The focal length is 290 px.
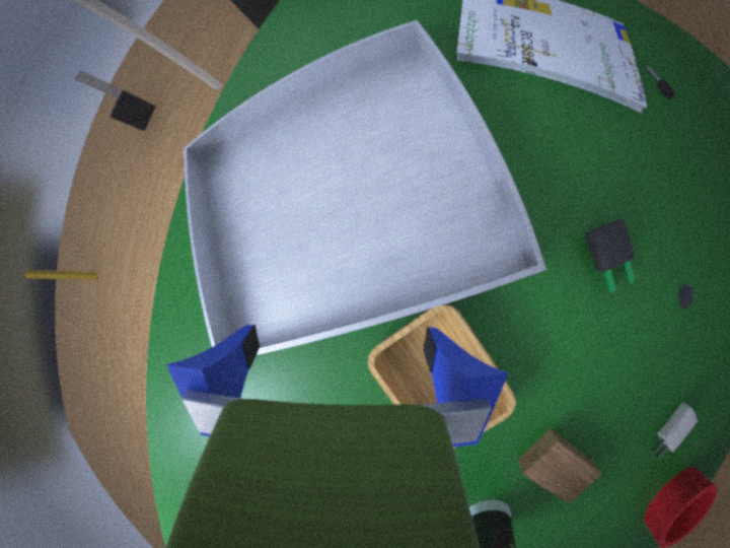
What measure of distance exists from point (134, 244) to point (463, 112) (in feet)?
6.722

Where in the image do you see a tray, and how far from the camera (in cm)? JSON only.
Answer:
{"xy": [411, 365], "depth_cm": 21.9}

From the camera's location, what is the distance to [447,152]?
0.703ft

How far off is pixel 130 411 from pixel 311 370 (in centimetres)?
241.6

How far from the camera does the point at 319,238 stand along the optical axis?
0.245 metres

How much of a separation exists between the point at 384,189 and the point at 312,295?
0.110 meters

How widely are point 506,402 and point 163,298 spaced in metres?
0.406

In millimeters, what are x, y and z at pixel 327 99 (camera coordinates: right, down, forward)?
(-37, -174, 248)

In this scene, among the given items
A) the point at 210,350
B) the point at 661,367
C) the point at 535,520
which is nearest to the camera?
the point at 210,350

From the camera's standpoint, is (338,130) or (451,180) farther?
(338,130)

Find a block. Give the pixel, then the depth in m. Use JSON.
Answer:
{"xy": [559, 467], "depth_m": 0.159}

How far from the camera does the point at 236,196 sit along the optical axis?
276 millimetres

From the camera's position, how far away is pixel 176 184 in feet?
4.357

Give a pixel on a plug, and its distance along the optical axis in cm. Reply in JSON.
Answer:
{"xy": [611, 251], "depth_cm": 15.6}

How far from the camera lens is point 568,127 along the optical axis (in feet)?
0.604

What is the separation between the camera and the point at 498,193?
20.2 centimetres

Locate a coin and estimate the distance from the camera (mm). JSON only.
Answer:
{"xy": [684, 295], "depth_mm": 143}

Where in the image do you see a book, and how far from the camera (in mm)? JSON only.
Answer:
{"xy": [553, 45], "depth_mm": 173}

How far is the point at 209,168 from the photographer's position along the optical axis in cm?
29.3

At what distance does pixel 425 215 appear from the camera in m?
0.219

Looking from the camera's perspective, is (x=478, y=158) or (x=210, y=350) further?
(x=478, y=158)

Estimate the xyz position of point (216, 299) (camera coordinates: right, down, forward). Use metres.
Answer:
(-0.152, 0.026, 0.264)
